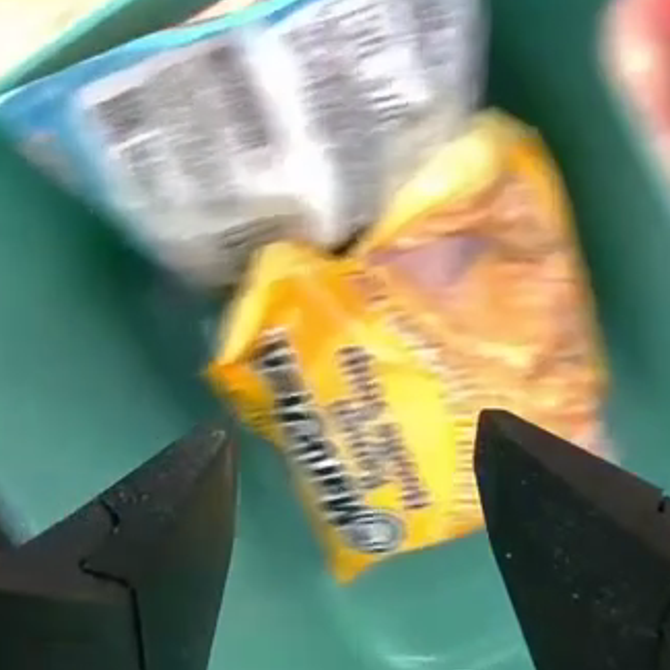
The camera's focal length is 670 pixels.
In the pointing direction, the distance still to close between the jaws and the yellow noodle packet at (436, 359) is 10 cm.
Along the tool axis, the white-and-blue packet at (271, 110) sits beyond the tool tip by 6 cm.
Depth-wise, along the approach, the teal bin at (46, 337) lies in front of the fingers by 8 cm.
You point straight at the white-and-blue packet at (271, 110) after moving 2 cm to the left and 5 cm up.
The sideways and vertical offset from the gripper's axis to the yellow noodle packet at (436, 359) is 3 cm to the right and 3 cm down.
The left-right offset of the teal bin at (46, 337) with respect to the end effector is 8 cm to the left.
